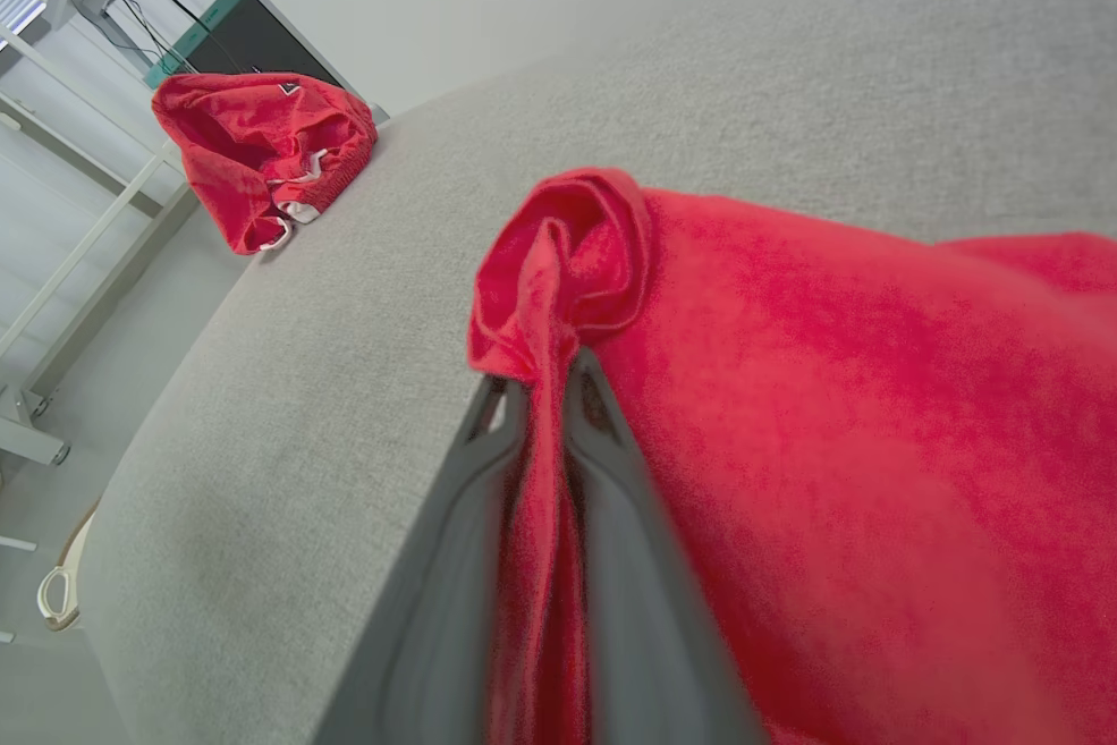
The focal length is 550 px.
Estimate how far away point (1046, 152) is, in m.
0.141
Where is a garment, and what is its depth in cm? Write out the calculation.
Location: (273, 130)
Edges: (189, 184), (337, 87)
Size in pixels = √((337 − 189)² + (184 − 87)²) = 177 px
Physical size ≈ 14.7 cm
Distance from the camera = focal length × physical size / size in pixels = 550 × 14.7 / 177 = 45.7 cm
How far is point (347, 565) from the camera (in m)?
0.208
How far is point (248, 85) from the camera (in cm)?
44.0
